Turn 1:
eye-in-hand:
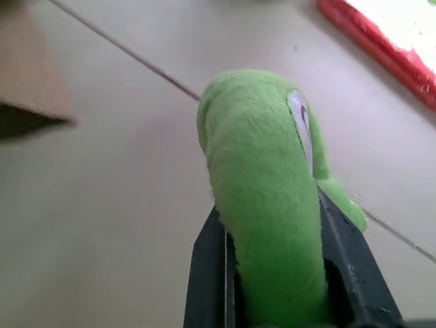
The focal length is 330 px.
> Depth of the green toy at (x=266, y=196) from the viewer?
About 6.1 cm
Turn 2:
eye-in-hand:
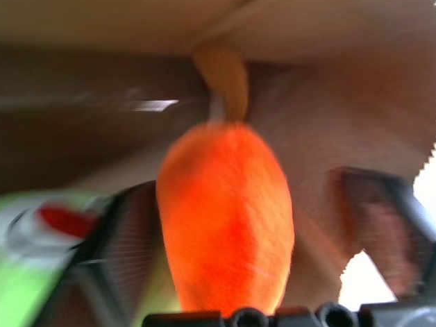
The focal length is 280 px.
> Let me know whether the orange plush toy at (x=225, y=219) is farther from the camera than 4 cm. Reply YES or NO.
YES
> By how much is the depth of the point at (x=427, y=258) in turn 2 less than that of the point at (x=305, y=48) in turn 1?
24.8 cm
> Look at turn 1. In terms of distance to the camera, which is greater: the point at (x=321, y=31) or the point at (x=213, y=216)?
The point at (x=321, y=31)
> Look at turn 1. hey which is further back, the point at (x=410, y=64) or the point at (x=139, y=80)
The point at (x=410, y=64)
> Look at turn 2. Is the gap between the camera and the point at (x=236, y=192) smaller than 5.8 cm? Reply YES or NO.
NO
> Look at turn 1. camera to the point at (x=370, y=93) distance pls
About 32.5 cm
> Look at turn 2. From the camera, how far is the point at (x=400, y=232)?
About 7.1 cm
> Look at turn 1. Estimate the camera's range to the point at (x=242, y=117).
About 7.0 cm
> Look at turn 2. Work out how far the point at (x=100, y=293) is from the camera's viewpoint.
About 6.3 cm
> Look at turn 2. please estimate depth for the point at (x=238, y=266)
About 7.4 cm
